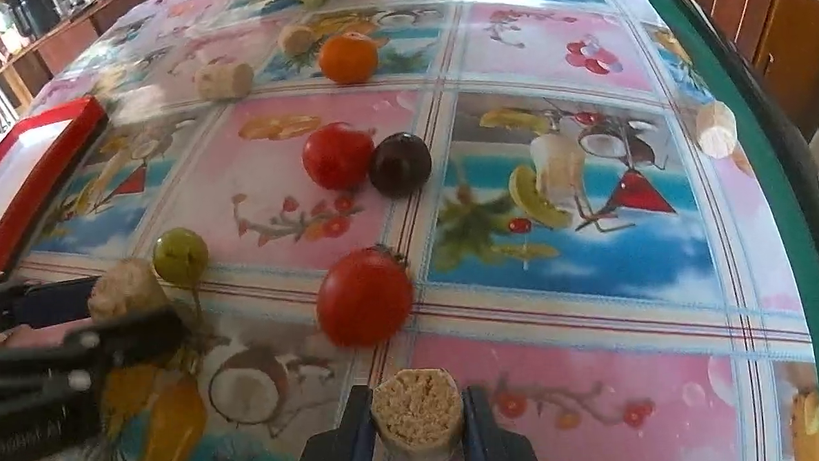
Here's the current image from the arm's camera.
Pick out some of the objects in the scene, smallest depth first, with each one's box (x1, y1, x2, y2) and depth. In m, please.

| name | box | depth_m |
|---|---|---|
| red tomato | [316, 247, 413, 347] | 0.129 |
| green tomato | [152, 227, 209, 289] | 0.157 |
| red tomato | [302, 122, 374, 190] | 0.172 |

